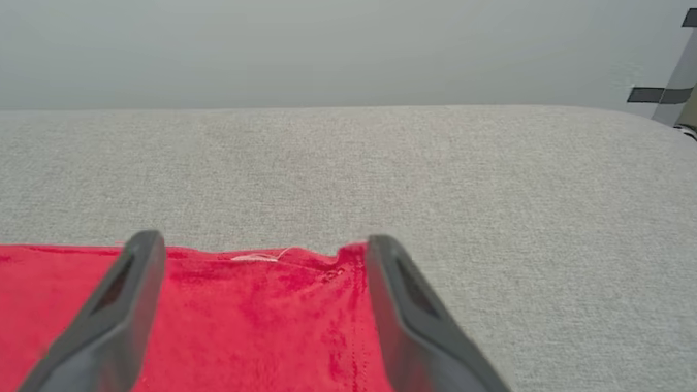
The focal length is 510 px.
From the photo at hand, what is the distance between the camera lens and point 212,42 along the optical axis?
24.57 inches

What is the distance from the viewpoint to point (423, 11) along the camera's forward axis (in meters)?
0.60

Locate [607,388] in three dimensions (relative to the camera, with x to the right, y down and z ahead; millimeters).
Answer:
(119, 90, 261)

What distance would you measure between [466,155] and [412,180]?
59mm

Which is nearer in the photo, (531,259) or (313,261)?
(313,261)

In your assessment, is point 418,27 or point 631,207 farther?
point 418,27

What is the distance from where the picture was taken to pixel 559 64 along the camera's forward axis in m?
0.64

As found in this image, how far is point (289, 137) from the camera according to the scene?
1.373 ft

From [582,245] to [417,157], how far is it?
124 mm

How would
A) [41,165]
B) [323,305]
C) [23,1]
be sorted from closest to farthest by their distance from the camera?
[323,305] → [41,165] → [23,1]

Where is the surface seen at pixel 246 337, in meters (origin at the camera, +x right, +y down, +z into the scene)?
(-0.051, 0.072, 0.253)

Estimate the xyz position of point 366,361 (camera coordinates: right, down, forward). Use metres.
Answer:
(0.008, 0.080, 0.250)

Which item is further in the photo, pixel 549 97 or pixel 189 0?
pixel 549 97

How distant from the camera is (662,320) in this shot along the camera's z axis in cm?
29.7

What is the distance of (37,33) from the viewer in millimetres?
613

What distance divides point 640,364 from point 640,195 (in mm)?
150

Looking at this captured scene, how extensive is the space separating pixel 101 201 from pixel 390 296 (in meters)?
0.29

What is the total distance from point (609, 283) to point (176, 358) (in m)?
0.24

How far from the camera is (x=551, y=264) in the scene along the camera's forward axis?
12.64 inches

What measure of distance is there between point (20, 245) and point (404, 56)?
487 millimetres

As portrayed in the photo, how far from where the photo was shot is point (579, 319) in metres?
0.29

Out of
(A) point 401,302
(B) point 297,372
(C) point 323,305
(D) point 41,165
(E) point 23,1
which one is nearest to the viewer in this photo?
(A) point 401,302

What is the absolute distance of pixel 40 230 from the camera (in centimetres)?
30.0
